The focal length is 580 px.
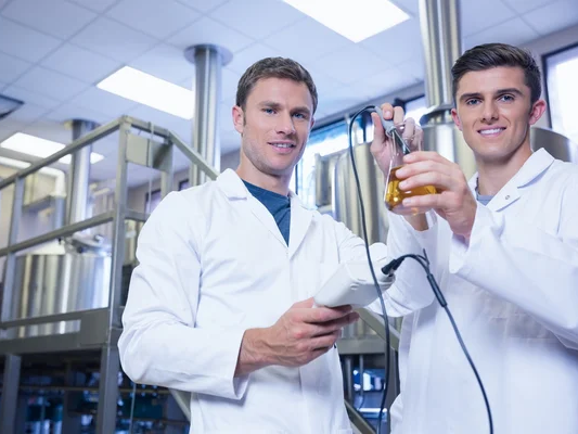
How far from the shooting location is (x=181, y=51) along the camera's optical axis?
165 inches

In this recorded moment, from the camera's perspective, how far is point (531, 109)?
1038 mm

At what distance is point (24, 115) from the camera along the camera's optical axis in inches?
207

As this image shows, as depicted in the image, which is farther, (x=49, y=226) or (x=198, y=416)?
(x=49, y=226)

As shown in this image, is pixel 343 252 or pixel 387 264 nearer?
pixel 387 264

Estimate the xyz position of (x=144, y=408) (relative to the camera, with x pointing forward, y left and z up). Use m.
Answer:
(2.34, 0.58, -0.77)

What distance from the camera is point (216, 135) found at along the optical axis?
12.9 feet

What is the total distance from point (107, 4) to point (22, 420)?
2510mm

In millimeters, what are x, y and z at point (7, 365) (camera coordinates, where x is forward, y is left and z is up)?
(2473, 1210, -635)

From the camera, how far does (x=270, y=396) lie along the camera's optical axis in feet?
3.26

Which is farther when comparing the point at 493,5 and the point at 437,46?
the point at 493,5

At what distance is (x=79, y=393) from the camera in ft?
9.86

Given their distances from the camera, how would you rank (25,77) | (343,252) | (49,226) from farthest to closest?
(49,226) > (25,77) > (343,252)

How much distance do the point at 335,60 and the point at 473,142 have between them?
3.47m

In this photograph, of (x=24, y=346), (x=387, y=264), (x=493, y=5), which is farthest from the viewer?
(x=493, y=5)

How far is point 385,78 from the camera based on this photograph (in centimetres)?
465

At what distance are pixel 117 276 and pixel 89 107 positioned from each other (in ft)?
12.2

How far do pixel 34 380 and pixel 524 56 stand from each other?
3.66m

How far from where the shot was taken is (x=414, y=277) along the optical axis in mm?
957

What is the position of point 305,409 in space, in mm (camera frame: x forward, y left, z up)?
(1009, -28, -333)

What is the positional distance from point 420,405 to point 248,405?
285 mm

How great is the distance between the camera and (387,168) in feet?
3.11

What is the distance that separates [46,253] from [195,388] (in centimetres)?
312
